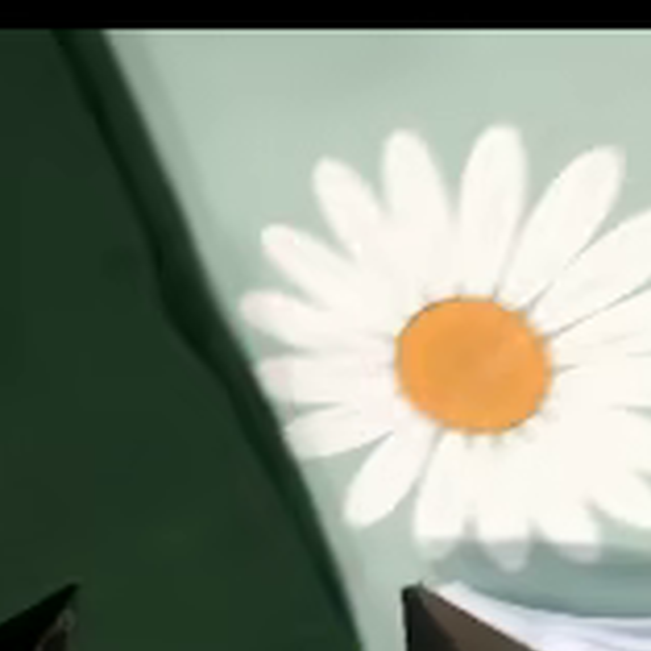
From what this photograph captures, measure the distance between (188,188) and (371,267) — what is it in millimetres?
51

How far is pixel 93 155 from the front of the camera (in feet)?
0.81

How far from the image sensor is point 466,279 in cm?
23.6

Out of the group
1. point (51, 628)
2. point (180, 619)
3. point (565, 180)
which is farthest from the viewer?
point (180, 619)

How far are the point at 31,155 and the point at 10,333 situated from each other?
5.5 cm

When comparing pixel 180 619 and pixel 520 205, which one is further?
pixel 180 619

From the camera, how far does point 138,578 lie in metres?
0.30

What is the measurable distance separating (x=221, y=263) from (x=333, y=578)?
102 millimetres

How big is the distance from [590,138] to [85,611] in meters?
0.22

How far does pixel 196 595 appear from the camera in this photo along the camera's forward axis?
0.981 ft

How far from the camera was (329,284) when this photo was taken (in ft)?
0.81

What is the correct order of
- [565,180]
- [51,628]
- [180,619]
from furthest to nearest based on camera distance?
[180,619] → [565,180] → [51,628]

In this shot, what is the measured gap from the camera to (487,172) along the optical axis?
0.23 meters

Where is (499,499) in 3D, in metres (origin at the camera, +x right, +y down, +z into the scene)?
(0.047, 0.047, 0.257)

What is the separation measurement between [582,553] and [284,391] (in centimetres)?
9.1

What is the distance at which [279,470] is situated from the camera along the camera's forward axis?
0.893 ft

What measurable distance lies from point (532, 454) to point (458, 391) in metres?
0.03

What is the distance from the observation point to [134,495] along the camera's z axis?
11.37 inches

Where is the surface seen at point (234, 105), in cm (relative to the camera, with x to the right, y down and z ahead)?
(-2.2, -5.3, 23.5)

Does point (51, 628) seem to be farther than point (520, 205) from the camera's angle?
No

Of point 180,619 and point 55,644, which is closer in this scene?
point 55,644

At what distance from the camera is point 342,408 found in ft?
0.85

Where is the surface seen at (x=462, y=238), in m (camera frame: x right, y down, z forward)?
(0.032, -0.020, 0.233)
